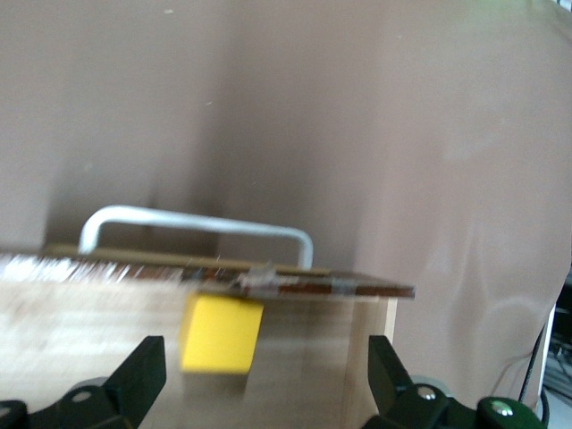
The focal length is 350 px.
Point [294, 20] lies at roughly 0.430 metres from the camera.
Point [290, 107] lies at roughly 0.435 metres from the camera.
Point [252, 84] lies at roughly 0.415 metres from the camera.
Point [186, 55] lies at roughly 0.386 metres from the camera.
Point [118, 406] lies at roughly 0.113 metres from the camera.
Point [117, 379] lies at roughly 0.117 metres from the camera.
